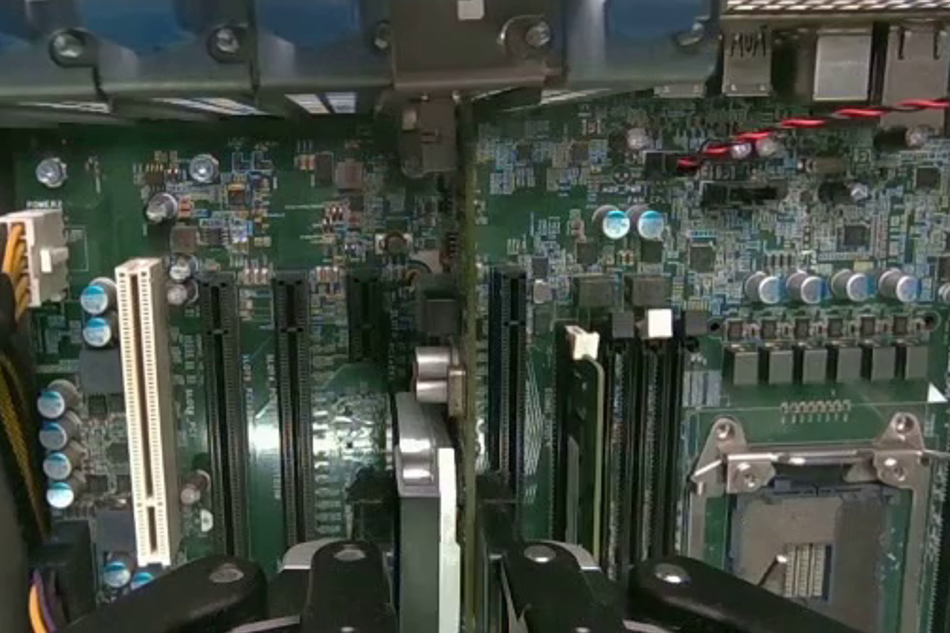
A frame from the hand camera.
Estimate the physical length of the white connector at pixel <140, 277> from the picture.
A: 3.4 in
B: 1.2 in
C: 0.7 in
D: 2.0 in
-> A
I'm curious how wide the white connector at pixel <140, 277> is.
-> 0.5 in
